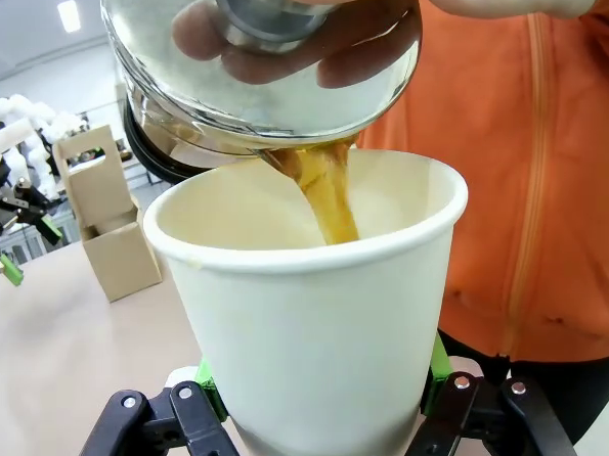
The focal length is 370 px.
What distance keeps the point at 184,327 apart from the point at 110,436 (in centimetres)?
31.2

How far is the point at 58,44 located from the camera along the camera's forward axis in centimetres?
430.2

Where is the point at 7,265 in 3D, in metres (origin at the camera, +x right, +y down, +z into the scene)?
(-0.336, 0.040, 0.326)

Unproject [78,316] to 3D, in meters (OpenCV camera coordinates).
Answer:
(-0.304, 0.117, 0.428)

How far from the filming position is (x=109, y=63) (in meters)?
5.231

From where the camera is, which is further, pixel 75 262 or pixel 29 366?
pixel 75 262

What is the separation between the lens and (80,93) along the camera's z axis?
5.120m

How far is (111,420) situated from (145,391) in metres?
0.242

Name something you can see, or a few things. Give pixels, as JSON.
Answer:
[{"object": "drink", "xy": [328, 192]}]

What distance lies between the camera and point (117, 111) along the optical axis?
5539 millimetres

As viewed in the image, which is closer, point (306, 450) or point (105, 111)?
point (306, 450)

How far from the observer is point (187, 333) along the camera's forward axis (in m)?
0.359

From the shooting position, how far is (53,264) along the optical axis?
0.631 meters

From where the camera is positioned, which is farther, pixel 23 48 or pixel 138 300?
pixel 23 48

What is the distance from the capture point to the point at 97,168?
0.478m

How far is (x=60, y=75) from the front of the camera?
4.860 m

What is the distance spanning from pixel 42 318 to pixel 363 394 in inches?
21.19

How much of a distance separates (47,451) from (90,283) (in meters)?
0.336
